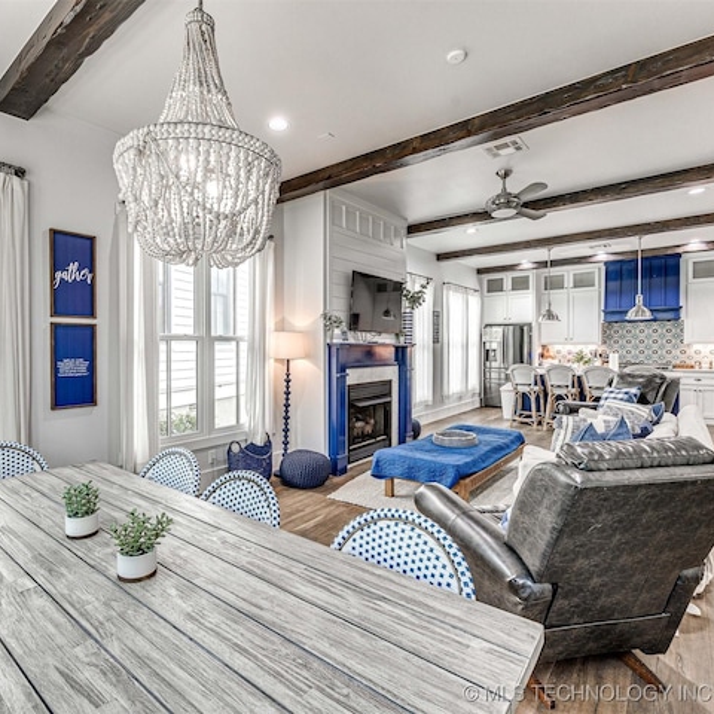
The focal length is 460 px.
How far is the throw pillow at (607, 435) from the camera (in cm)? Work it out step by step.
Edges: (571, 438), (631, 432)
Actual size ≈ 35.6 cm
Apparent size = sqrt((631 - 571)^2 + (438 - 432)^2) = 60 px
Distance from the camera = focal length * actual size / apparent size = 460 * 35.6 / 60 = 272.9 cm
